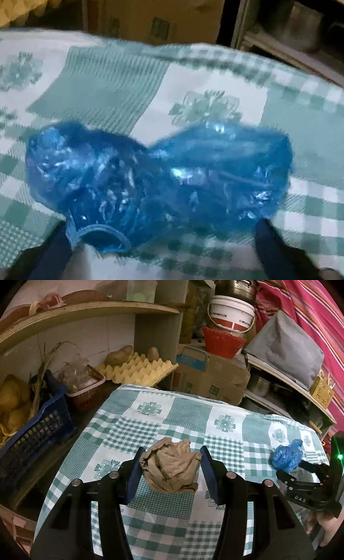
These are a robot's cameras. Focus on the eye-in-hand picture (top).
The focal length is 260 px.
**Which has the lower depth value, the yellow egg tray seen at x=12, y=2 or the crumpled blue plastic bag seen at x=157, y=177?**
The crumpled blue plastic bag, by the look of it.

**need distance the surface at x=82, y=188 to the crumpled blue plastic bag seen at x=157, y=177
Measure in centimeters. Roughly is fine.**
Estimated: 3 cm.

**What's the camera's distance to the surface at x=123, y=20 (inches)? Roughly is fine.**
It's about 22 in away.

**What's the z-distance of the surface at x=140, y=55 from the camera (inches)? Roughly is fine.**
It's 8 in away.

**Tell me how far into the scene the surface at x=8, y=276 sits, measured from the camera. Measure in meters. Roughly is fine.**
About 0.06 m from the camera.

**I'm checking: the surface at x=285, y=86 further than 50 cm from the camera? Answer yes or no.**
no

